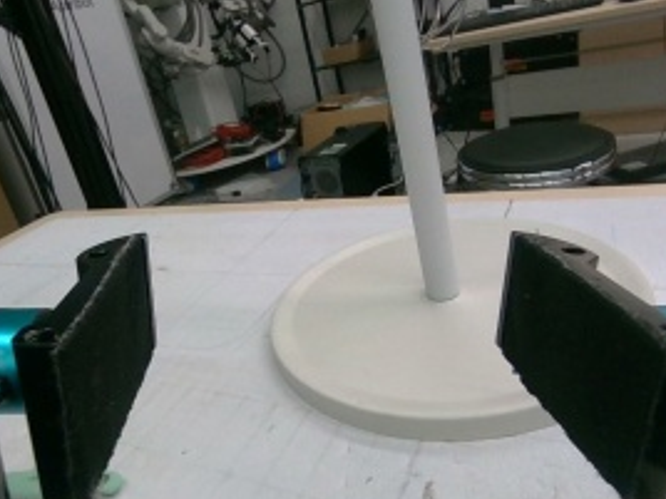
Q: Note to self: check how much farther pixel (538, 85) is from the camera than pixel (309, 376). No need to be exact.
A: Roughly 1585 mm.
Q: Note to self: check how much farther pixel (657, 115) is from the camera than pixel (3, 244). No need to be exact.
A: Roughly 1545 mm.
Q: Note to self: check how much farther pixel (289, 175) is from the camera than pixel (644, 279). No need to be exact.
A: Roughly 2544 mm.
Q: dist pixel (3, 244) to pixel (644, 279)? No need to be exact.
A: Roughly 695 mm.
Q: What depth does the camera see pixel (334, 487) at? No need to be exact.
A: Roughly 227 mm.
